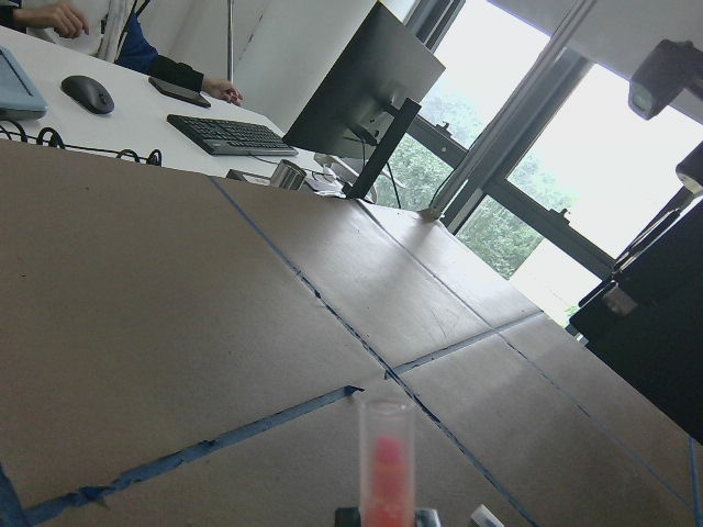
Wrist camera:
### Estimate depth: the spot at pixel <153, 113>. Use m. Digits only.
1.142

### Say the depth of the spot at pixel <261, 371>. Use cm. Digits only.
45.6

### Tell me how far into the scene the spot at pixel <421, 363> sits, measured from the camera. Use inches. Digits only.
25.5

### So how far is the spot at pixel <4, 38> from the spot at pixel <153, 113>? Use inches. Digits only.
11.8

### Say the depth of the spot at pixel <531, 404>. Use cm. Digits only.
74.5

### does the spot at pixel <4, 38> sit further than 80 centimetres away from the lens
yes

